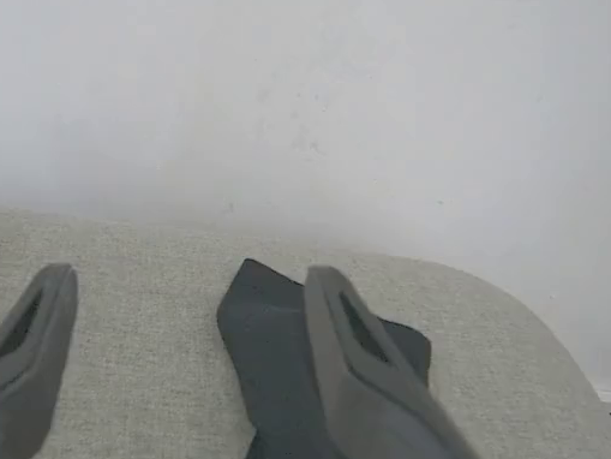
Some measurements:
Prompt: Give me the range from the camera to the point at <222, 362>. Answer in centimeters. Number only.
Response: 25.0

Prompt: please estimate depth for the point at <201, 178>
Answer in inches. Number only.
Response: 17.0

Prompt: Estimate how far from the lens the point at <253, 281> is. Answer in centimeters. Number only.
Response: 29.7

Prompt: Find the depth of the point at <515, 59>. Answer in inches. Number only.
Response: 16.1

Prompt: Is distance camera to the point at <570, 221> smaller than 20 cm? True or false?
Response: false

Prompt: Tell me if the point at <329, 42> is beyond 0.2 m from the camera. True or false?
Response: true

